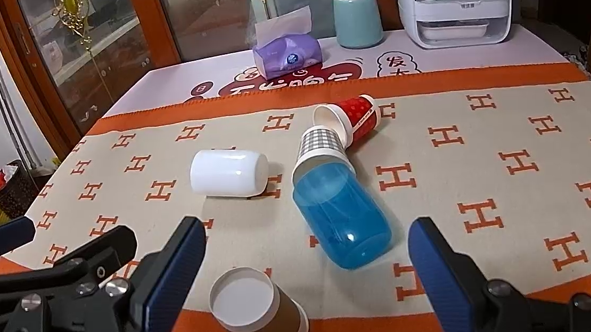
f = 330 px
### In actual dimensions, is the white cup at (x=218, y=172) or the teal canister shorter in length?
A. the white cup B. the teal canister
A. the white cup

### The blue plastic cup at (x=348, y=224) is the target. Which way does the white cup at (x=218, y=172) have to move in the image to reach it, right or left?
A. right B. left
A. right

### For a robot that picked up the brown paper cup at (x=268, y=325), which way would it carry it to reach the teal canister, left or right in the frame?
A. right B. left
A. right

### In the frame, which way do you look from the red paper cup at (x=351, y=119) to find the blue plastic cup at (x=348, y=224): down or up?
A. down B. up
A. down

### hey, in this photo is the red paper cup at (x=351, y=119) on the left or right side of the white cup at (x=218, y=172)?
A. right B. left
A. right

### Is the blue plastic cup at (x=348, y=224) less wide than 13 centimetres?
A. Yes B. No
A. Yes

